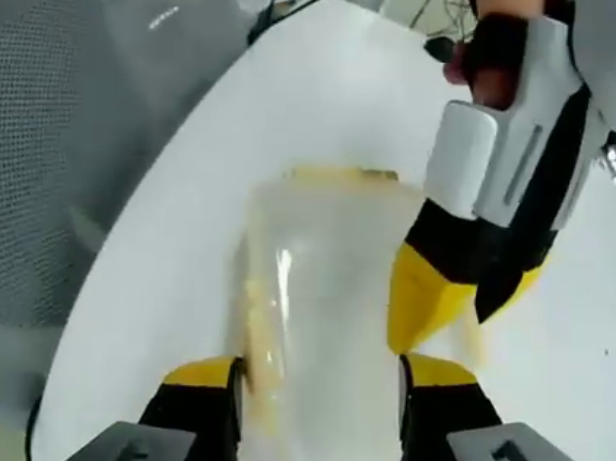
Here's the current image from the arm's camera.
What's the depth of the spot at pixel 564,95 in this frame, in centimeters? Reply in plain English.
Measured from the camera, the spot at pixel 564,95 is 5.8 cm away.
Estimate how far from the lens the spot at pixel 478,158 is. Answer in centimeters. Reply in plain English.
The spot at pixel 478,158 has a depth from the camera of 7.1 cm.
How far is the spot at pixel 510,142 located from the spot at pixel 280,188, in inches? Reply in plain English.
In the real scene, the spot at pixel 510,142 and the spot at pixel 280,188 are separated by 7.1 in, point to point.
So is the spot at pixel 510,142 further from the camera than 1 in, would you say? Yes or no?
Yes.
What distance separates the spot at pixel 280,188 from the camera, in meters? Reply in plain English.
In camera coordinates, the spot at pixel 280,188 has a depth of 0.229 m.
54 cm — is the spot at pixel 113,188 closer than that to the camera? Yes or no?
Yes.
